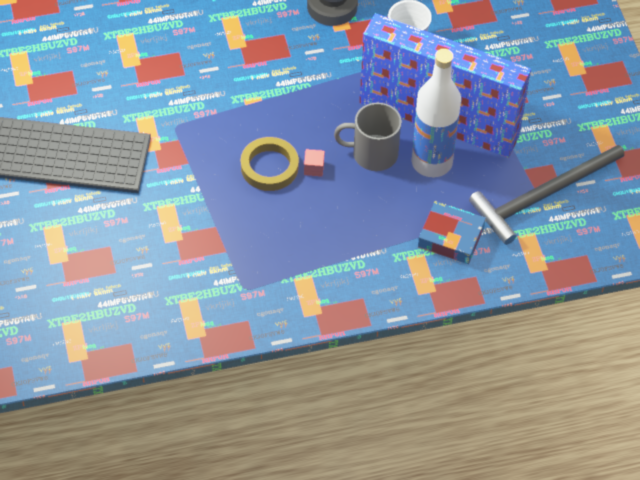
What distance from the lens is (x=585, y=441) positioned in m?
3.88

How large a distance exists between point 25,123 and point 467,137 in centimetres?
81.6

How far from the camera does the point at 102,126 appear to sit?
353.2 cm

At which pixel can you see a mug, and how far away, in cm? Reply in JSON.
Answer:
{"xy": [374, 136], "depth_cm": 352.6}

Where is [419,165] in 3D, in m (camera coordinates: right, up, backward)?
(0.181, 0.136, -3.468)

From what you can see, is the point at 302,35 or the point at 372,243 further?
the point at 302,35

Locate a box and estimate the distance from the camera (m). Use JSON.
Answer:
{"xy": [451, 232], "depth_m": 3.373}

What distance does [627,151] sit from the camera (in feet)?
11.56

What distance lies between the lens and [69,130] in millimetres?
3504

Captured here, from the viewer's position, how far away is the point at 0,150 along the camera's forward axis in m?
3.48

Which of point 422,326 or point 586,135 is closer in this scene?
point 422,326

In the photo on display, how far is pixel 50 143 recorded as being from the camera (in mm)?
3486

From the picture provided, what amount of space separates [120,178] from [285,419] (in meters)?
0.72

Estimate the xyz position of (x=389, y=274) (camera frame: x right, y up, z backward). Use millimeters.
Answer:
(123, -61, -3360)

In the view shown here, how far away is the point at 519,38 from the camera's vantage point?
3.67m

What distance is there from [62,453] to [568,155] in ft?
3.89

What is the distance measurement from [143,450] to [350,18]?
0.96 metres

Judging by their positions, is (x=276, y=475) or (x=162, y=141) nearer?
(x=162, y=141)

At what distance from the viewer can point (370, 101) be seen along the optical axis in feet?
11.66
